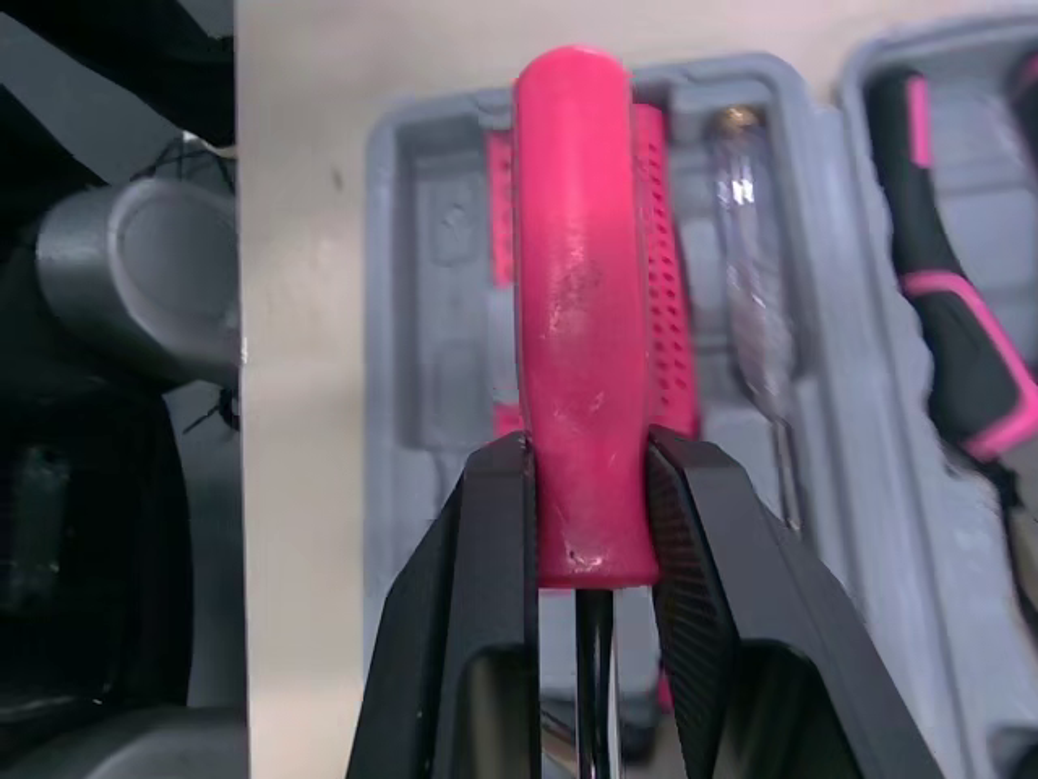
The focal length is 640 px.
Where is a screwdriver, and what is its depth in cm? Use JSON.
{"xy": [754, 268], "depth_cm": 16.4}
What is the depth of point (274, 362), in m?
0.193
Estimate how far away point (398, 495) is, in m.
0.162
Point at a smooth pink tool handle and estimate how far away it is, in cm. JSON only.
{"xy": [581, 288], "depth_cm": 9.4}
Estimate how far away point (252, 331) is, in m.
0.197
